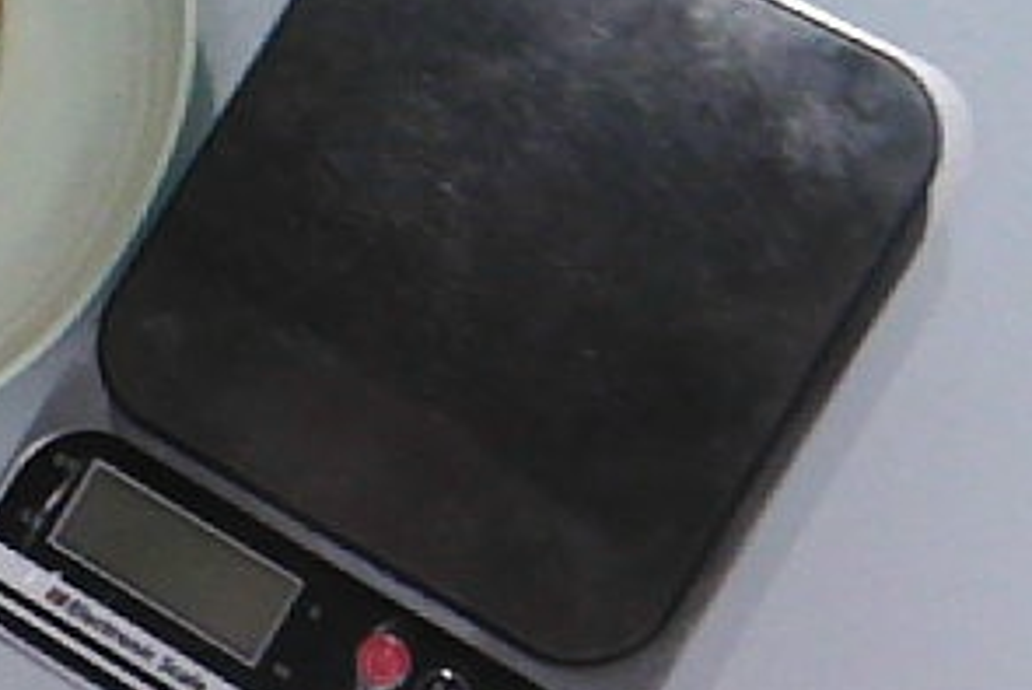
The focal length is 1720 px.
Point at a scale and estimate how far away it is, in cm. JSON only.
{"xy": [543, 225], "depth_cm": 35.8}
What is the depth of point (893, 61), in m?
0.353
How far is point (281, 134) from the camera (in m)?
0.369
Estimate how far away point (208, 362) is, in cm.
36.4
